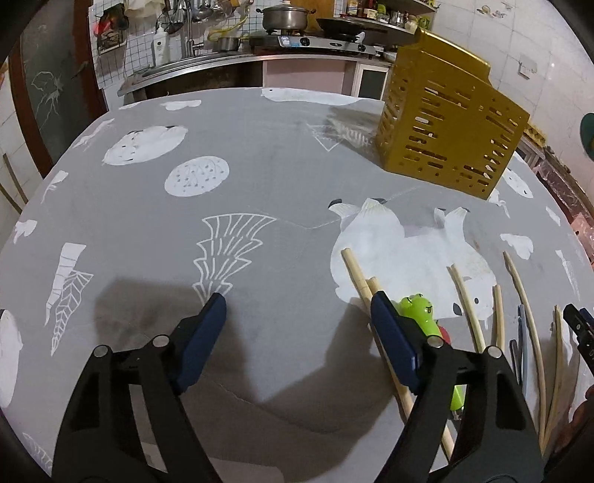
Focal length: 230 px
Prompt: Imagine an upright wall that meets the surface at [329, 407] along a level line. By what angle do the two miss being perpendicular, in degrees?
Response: 0

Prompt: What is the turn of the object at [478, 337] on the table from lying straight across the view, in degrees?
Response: 82

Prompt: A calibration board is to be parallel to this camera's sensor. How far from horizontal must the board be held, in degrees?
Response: 37

